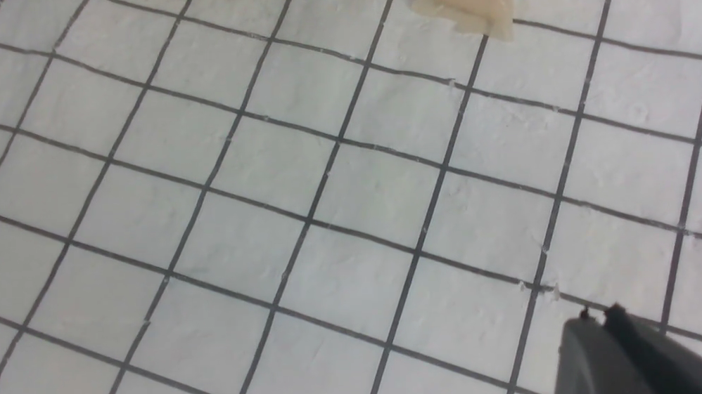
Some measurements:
Please determine how far apart the spot at pixel x=378, y=164 and the spot at pixel x=29, y=72 are.
Options: 49 mm | 116 mm | 178 mm | 75 mm
Answer: 178 mm
For the spot at pixel x=29, y=72 and the spot at pixel x=190, y=250, how much farther from the camera is the first?
Options: 12 mm | 6 mm | 43 mm | 22 mm
Answer: 43 mm
Could you figure out which of the spot at pixel x=171, y=54 and the spot at pixel x=636, y=274 is farther away?
Options: the spot at pixel x=636, y=274 | the spot at pixel x=171, y=54
Answer: the spot at pixel x=171, y=54
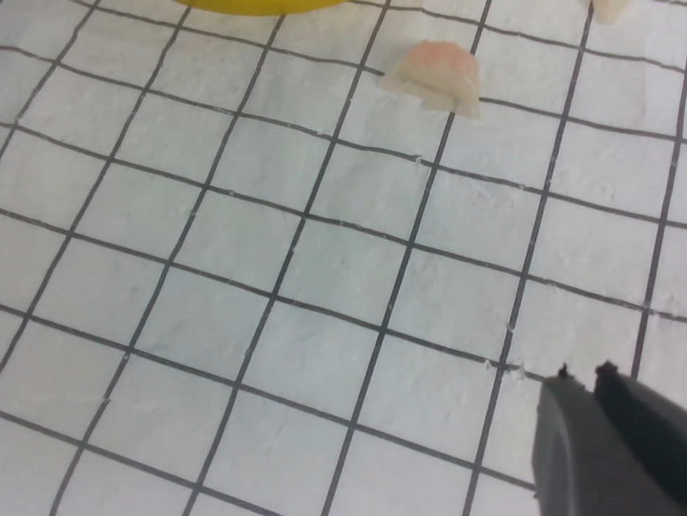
Please determine how far apart the spot at pixel x=344, y=215 and the spot at pixel x=345, y=402 are.
Options: 82 mm | 139 mm | 236 mm
Answer: 82 mm
Could you figure out which of the spot at pixel x=242, y=485 and the spot at pixel x=18, y=236 is farther away?
Options: the spot at pixel x=18, y=236 | the spot at pixel x=242, y=485
Answer: the spot at pixel x=18, y=236
